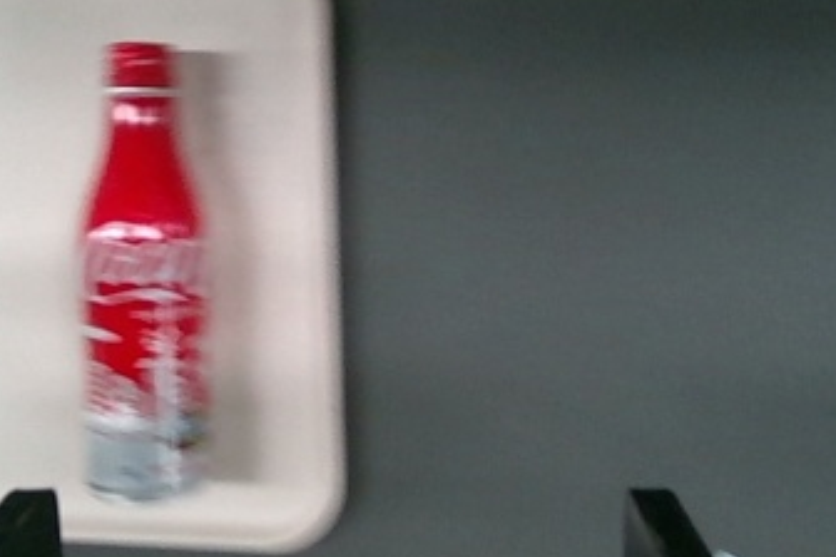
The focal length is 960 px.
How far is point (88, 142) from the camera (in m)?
0.443
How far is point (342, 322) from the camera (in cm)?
42.8
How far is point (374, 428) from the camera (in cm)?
42.7
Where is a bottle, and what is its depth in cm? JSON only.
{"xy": [145, 401], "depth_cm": 40.3}
